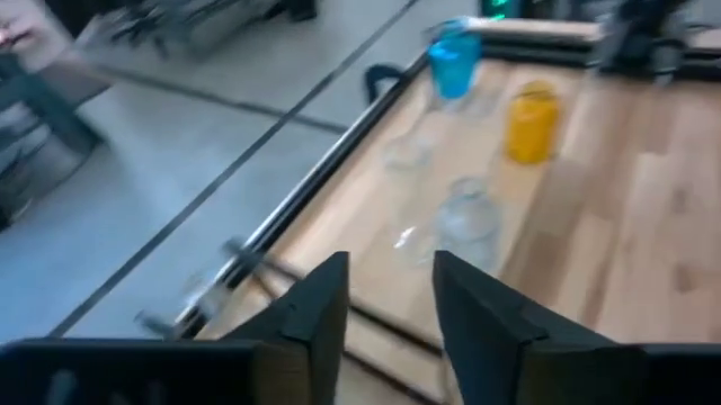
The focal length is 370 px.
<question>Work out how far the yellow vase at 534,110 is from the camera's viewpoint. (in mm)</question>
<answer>437 mm.</answer>
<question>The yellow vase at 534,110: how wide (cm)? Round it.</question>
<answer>About 6 cm.</answer>
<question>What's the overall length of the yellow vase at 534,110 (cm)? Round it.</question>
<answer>I'd put the yellow vase at 534,110 at 10 cm.</answer>
